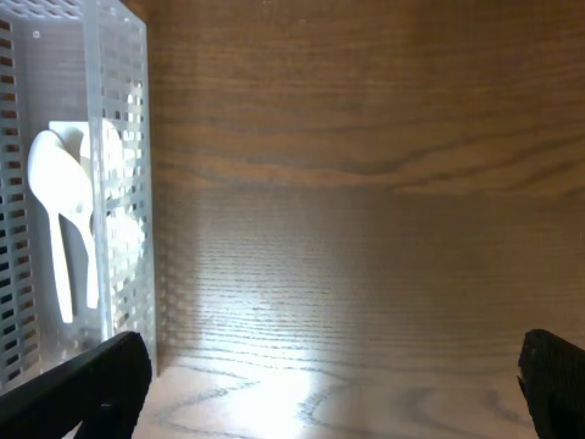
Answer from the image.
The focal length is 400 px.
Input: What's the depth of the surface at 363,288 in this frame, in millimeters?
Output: That's 345 millimeters.
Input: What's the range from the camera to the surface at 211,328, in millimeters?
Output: About 368 millimeters.
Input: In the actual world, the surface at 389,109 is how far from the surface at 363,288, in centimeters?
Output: Somewhere around 15.4 centimeters.
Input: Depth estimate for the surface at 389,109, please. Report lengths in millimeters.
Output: About 318 millimeters.
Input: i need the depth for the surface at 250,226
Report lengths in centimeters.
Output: That's 34.7 centimeters.
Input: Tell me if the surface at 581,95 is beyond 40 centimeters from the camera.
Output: nope
